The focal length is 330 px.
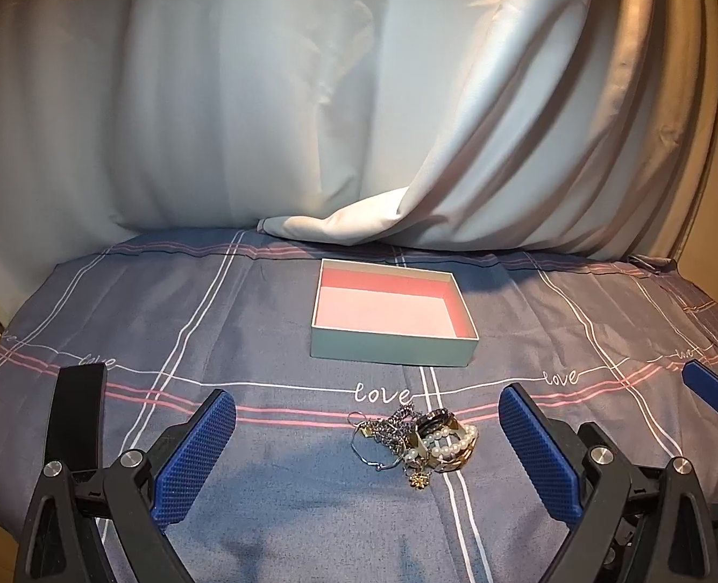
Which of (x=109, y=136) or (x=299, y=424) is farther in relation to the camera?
(x=109, y=136)

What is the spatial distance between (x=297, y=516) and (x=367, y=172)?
0.498 meters

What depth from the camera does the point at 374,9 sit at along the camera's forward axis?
13.28 inches

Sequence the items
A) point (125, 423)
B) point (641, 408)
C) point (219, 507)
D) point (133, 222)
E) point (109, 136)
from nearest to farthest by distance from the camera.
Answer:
point (219, 507), point (125, 423), point (641, 408), point (109, 136), point (133, 222)

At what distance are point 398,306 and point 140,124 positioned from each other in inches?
20.01

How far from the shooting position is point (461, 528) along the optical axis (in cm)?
20.9

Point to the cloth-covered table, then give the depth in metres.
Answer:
(206,309), 0.436 metres

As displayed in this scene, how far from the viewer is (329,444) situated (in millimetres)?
281

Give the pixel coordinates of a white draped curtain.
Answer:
(314, 94)

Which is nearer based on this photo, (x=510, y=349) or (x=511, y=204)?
(x=510, y=349)

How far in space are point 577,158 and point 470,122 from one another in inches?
9.95

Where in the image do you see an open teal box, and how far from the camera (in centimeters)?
(393, 318), 45.9 centimeters

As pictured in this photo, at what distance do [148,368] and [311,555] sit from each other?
0.277m

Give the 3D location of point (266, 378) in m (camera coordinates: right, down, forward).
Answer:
(-0.101, 0.095, 0.341)

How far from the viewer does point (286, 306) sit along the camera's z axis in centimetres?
45.7

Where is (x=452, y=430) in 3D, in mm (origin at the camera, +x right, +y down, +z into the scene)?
(89, 133, 287)

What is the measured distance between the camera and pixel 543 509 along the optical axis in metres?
0.215

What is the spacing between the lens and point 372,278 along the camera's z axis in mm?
490

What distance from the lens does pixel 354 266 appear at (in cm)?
47.9

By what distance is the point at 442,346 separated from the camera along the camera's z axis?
1.221 ft
